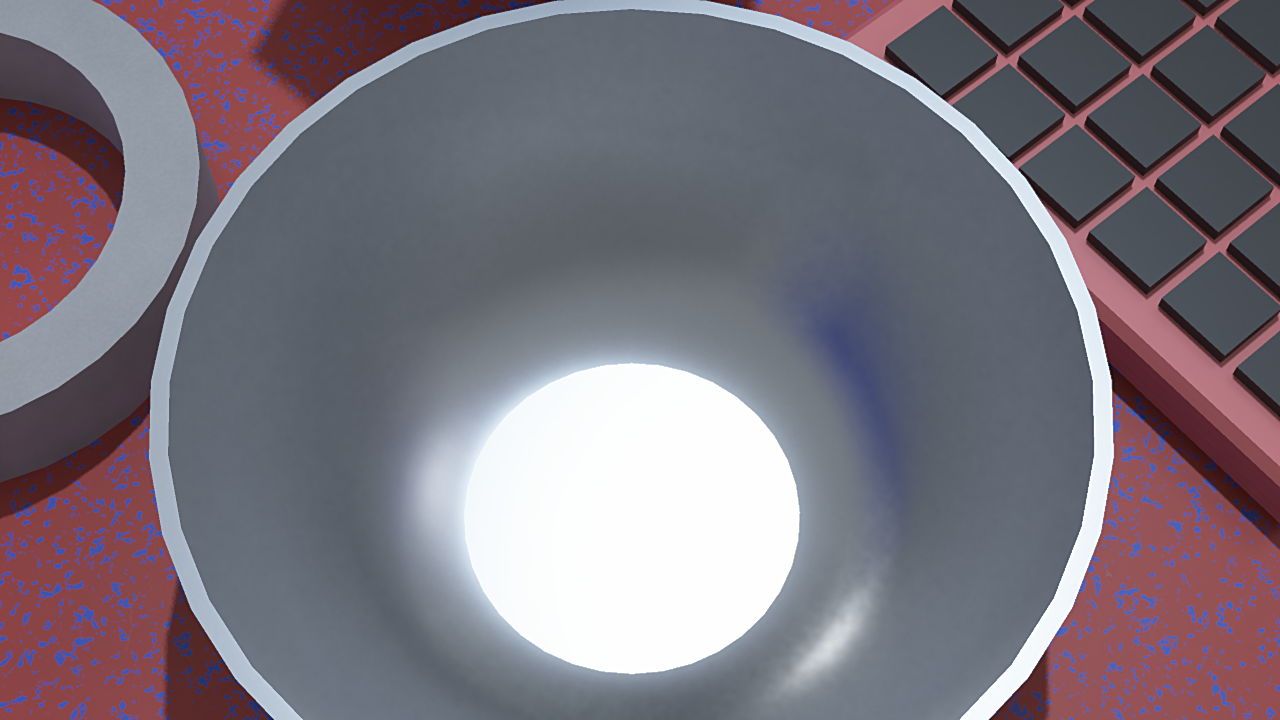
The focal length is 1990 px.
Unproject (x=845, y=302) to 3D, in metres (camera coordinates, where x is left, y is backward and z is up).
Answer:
(-0.039, -0.374, 0.011)

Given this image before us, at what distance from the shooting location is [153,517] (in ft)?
1.221

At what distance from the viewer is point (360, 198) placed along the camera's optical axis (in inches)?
14.16

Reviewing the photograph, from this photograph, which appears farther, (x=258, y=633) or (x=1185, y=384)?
(x=1185, y=384)

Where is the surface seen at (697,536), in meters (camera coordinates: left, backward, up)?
(-0.011, -0.366, -0.033)

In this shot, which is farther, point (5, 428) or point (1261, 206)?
point (1261, 206)

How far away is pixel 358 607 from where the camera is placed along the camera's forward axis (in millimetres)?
347

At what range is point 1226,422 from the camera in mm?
367

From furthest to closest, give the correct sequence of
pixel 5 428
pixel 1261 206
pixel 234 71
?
pixel 234 71 > pixel 1261 206 > pixel 5 428

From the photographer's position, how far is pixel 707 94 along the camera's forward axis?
0.367m

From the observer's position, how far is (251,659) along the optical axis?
30.1 cm

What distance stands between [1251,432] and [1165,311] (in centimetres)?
2.8

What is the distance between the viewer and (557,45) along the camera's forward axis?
0.360m

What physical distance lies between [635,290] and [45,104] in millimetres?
133

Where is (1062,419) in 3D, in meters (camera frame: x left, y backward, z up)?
(-0.070, -0.330, -0.010)

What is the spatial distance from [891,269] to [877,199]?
0.044ft

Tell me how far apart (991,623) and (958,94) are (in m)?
0.123

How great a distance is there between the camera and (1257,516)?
1.224 feet

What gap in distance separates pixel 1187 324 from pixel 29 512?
0.220 metres

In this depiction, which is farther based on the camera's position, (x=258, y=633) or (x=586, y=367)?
(x=586, y=367)

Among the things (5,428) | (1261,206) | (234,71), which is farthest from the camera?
(234,71)

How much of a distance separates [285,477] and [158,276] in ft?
0.162

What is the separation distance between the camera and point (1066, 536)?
1.032ft
